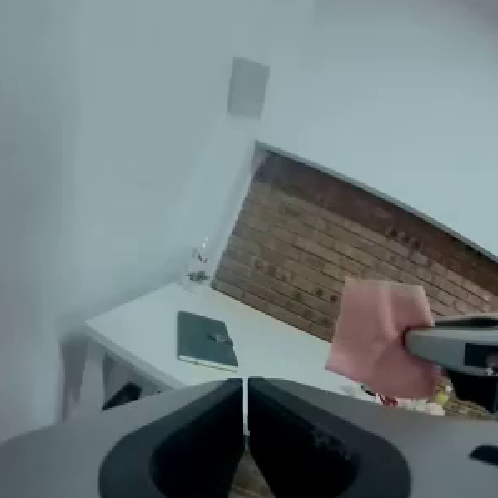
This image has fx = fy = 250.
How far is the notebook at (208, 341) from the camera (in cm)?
60.7
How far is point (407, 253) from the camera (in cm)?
110.9
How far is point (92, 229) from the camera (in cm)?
52.9
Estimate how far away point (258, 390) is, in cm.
9.5
